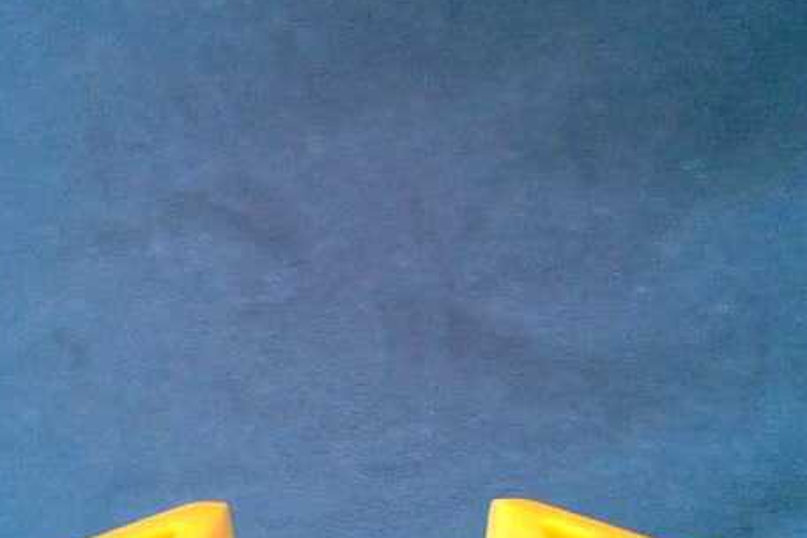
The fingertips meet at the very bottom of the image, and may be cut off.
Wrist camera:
- What is the fingertip distance to the blue fabric at (351, 193)? Measure in cm. Round it.
= 8
